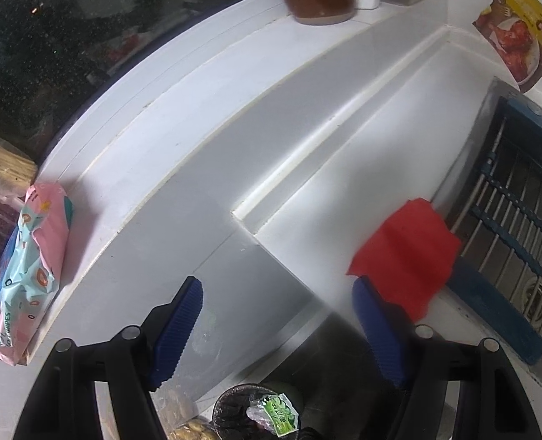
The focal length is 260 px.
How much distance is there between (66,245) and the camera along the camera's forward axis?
187 mm

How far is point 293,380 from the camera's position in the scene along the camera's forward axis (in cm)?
84.6

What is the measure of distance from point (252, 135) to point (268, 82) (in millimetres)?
50

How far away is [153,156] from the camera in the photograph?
19.6cm

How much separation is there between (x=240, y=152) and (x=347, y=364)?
2.970 ft

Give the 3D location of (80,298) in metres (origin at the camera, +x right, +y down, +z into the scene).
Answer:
(-0.169, 0.069, 0.172)

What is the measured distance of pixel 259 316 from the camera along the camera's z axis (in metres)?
0.509

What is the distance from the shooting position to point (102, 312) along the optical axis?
0.199 m

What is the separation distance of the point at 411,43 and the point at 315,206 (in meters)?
0.320

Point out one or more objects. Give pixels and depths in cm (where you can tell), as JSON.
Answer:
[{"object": "red folded paper", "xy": [403, 253], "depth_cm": 18.8}, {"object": "black trash bin", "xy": [252, 427], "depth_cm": 62.7}, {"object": "pink wipes pack", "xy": [26, 269]}, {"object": "blue-trimmed rack", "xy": [526, 207]}, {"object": "green wrapper", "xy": [280, 413], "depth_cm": 57.6}]

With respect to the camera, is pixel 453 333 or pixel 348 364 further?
pixel 348 364

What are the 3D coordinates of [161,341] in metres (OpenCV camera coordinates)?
(-0.037, 0.041, 0.073)

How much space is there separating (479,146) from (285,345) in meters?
0.924

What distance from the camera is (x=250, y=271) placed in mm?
358

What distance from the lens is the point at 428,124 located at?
0.899ft

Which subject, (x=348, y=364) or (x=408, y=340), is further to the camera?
(x=348, y=364)

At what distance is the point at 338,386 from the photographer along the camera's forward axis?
2.576ft

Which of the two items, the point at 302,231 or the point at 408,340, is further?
the point at 302,231
